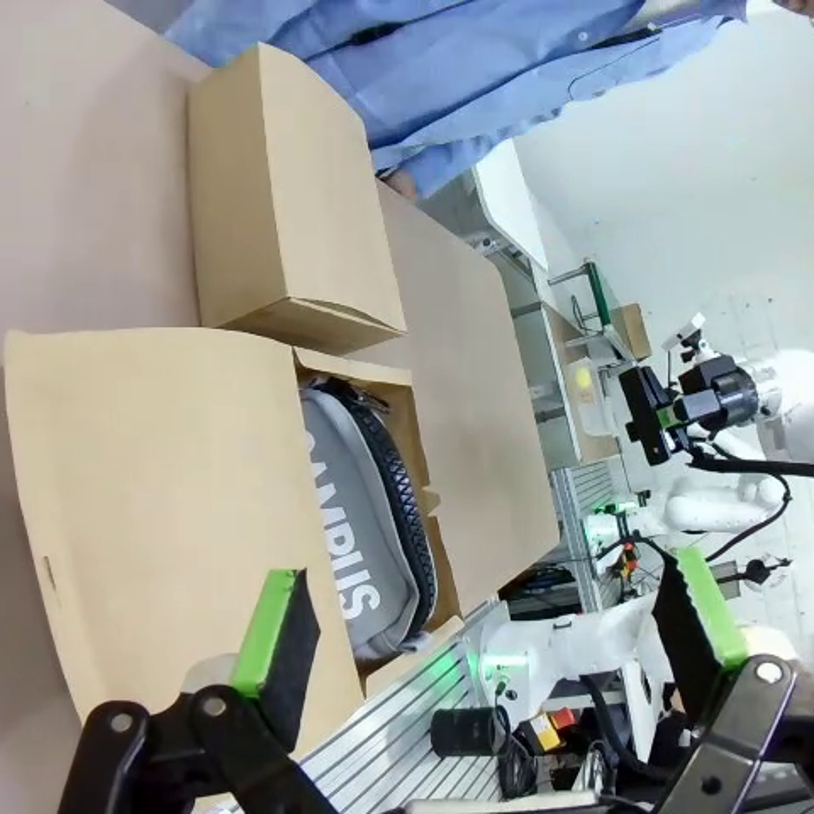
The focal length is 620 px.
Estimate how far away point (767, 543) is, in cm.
299.6
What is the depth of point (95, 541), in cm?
24.0
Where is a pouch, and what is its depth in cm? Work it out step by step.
Pixel: (358, 528)
Opposite edges: (338, 380), (404, 652)
Size in the image = sqrt((404 - 338)^2 + (652 - 380)^2) = 280 px
True size ≈ 21.3 cm
Depth = focal length * true size / size in the image = 620 * 21.3 / 280 = 47.2 cm
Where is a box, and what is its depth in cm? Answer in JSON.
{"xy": [153, 492], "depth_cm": 27.5}
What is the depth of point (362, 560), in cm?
44.9
